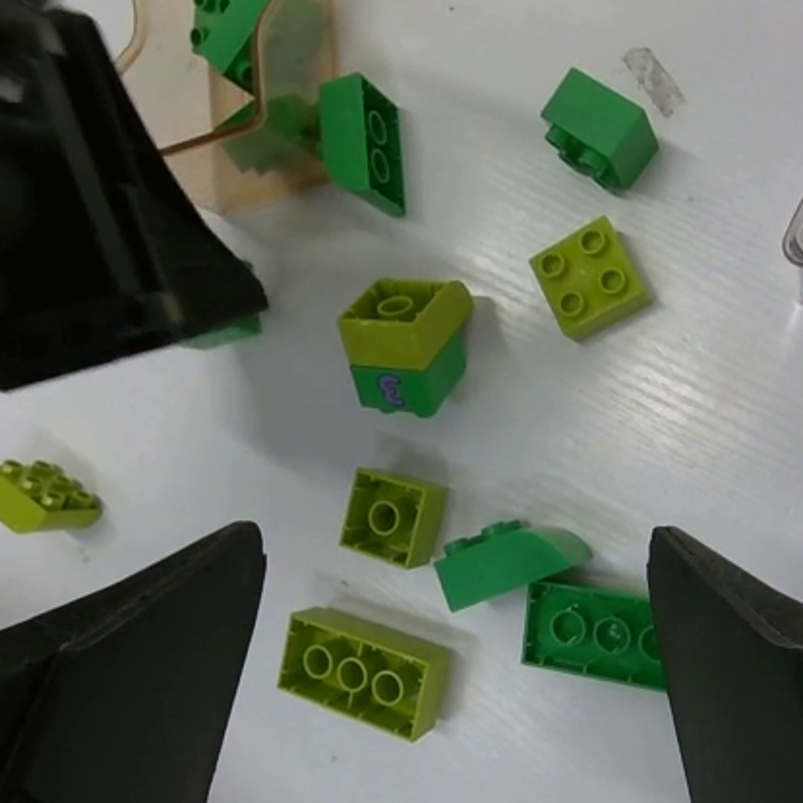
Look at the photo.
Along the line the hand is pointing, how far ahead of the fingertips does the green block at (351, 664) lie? 4.4cm.
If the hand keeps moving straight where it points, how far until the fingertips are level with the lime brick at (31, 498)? 12.4cm.
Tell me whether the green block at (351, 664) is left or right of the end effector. Left.
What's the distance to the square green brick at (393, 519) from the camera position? 29.9cm.
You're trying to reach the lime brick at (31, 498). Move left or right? Left.
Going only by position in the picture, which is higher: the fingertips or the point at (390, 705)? The fingertips.
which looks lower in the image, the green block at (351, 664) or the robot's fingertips The green block at (351, 664).
